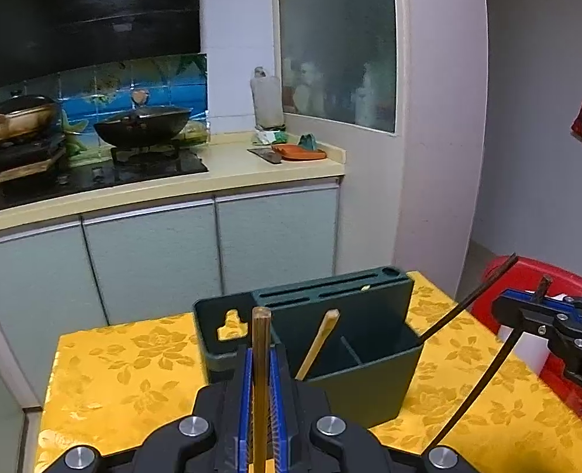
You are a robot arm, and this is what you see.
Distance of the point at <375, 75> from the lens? 84.3 centimeters.
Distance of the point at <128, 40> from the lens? 103.8 centimeters.
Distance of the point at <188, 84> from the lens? 129.8 centimeters.
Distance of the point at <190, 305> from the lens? 103.6 centimeters.
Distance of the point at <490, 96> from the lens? 186.7 centimeters.
